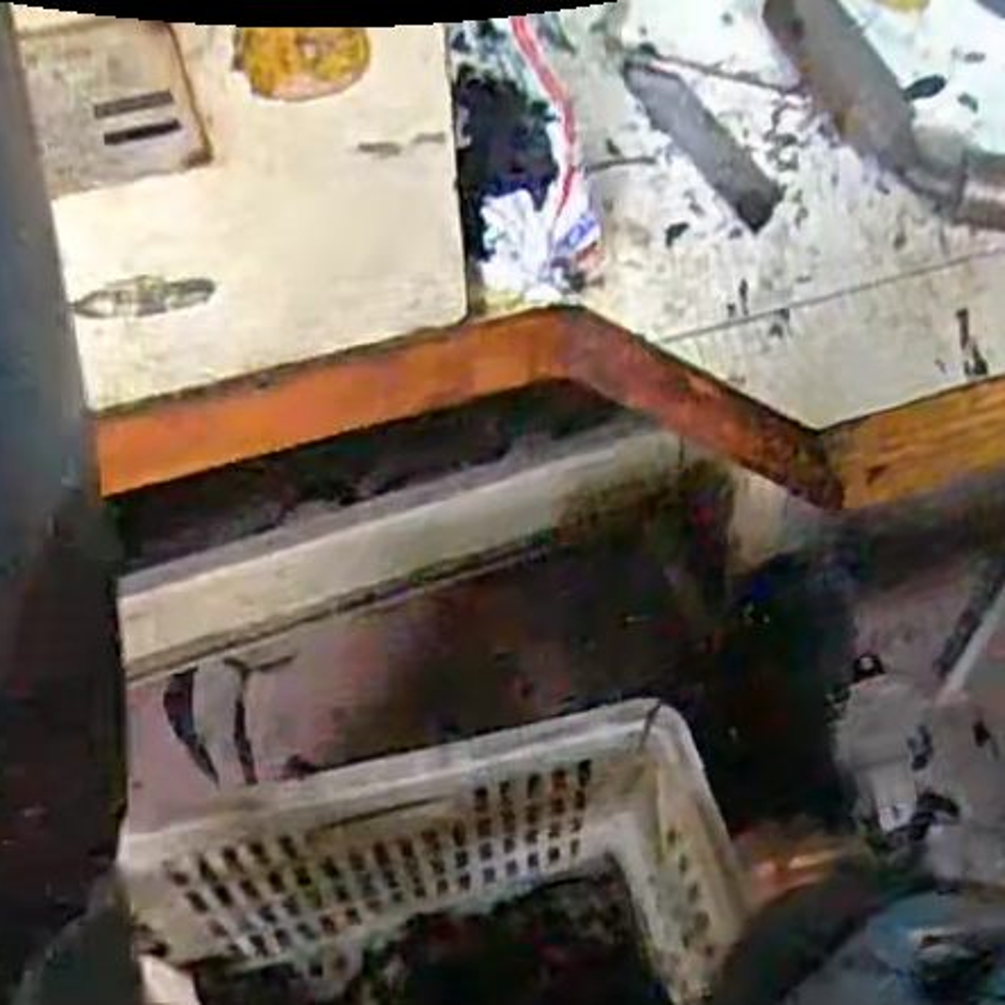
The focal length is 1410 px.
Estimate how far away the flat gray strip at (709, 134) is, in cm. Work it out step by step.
Edge pixels: (625, 55), (772, 216)
True size ≈ 7.5 cm
Size in the image = √((772 - 625)² + (216 - 55)²) = 218 px
Distance = focal length · true size / size in the image = 1410 · 7.5 / 218 = 48.5 cm
